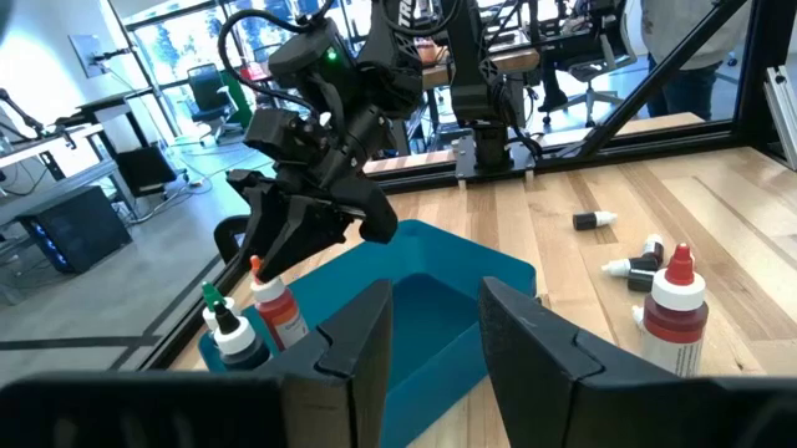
State the distance between the gripper fingertips and the red bottle at column 676, row 309. Answer in cm. A rough figure will do.
21 cm

